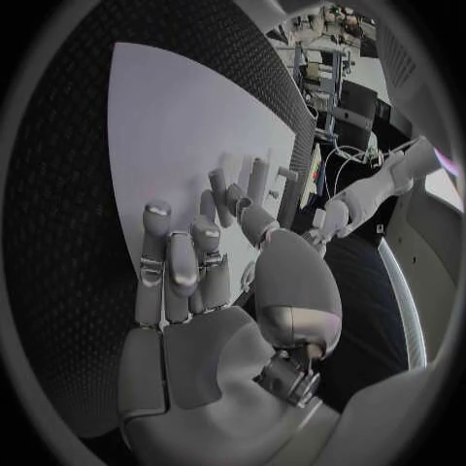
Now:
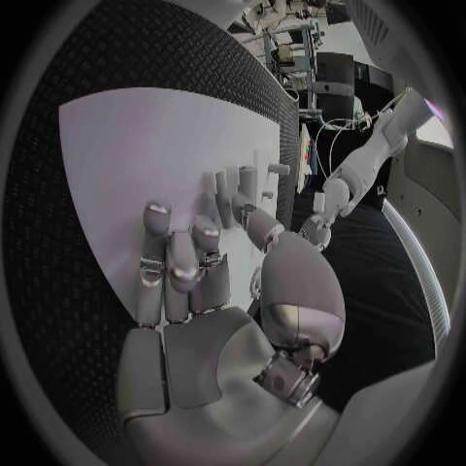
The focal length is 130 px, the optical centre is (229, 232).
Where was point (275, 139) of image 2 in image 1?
[289, 146]
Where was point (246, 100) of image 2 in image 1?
[268, 100]
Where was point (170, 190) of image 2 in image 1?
[189, 155]
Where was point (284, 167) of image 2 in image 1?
[293, 173]
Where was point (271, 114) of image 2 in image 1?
[289, 121]
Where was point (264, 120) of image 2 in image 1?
[282, 125]
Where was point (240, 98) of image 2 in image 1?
[263, 96]
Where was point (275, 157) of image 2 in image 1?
[286, 163]
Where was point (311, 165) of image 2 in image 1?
[317, 184]
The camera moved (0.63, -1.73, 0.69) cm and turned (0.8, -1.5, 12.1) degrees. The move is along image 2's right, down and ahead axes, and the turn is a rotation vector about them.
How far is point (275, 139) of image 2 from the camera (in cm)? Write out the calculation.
Same point in image 1: (289, 146)
Lens distortion: too large to triangulate
Depth: about 26.9 cm
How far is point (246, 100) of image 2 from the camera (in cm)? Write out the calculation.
Same point in image 1: (268, 100)
Lens distortion: too large to triangulate
Depth: about 16.0 cm
